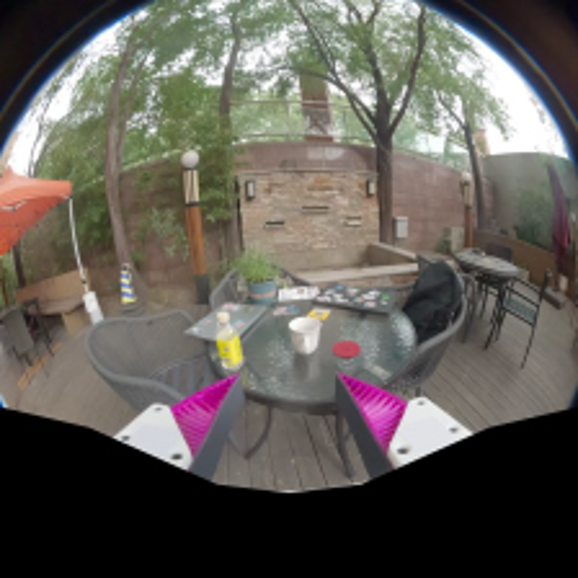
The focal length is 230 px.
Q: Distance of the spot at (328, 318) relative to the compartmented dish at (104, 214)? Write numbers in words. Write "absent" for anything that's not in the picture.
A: absent
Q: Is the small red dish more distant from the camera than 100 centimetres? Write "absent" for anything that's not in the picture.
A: No.
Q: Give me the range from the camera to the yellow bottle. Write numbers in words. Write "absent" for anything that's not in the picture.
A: Fifty-seven centimetres.
